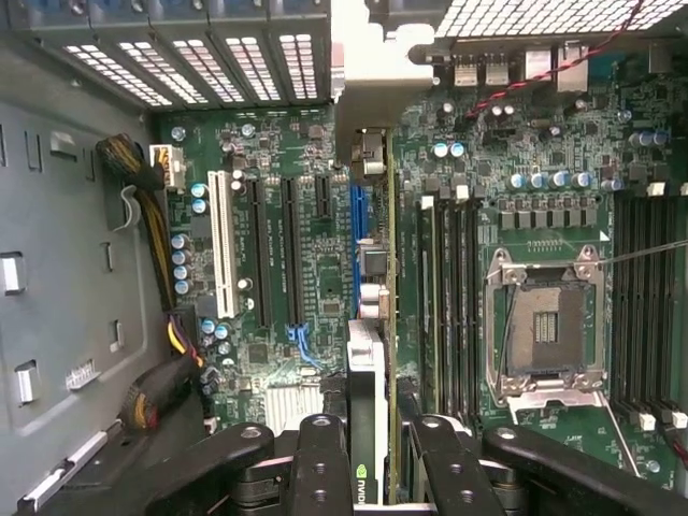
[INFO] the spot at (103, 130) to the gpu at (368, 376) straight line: 173 mm
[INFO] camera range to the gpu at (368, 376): 128 mm
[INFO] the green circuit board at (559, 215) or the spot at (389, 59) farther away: The green circuit board at (559, 215)
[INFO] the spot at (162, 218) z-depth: 241 mm
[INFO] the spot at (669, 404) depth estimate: 264 mm
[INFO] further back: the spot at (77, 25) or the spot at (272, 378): The spot at (272, 378)
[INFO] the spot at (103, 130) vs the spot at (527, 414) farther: The spot at (527, 414)
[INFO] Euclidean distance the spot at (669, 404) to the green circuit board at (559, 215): 140 mm
